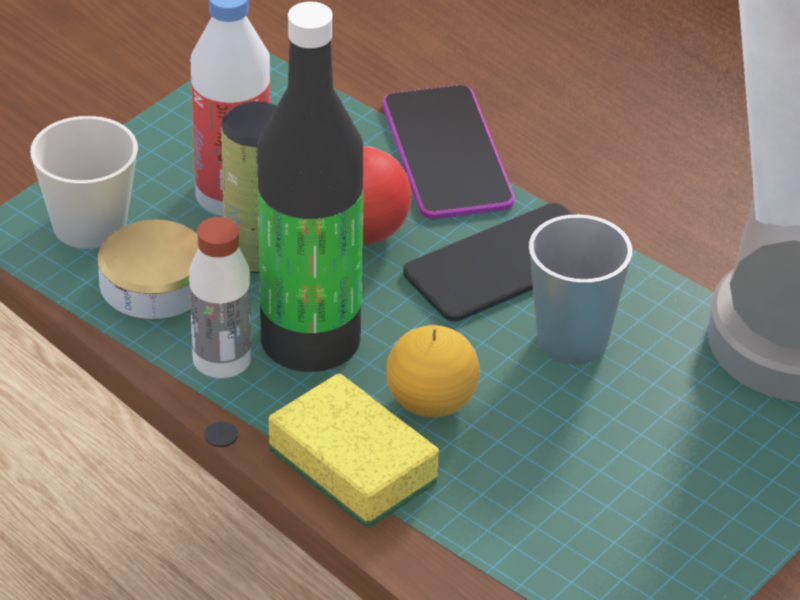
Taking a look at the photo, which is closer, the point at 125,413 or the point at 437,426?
the point at 437,426

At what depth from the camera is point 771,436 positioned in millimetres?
1991

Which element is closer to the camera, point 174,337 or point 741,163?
point 174,337

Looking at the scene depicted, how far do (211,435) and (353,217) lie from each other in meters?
0.191

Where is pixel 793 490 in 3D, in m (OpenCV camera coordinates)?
(0.283, 0.137, 1.951)

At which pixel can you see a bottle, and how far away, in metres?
(310, 210), 1.926 metres

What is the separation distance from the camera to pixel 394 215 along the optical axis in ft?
6.904

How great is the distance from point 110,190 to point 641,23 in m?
0.540

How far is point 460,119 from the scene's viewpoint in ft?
7.377

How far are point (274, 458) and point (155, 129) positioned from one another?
394 millimetres

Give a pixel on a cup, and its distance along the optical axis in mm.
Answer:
(577, 285), 1976 mm

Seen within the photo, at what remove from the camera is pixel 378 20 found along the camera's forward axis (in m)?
2.363

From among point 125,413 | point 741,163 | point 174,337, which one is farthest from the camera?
point 125,413

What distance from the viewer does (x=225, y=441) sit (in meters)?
1.973

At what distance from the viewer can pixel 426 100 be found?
2.267 metres

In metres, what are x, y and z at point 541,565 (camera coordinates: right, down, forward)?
(0.099, 0.185, 1.892)

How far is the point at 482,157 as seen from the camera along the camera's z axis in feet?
7.258

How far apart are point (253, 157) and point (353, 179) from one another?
0.130 metres

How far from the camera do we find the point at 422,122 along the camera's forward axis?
2245 millimetres
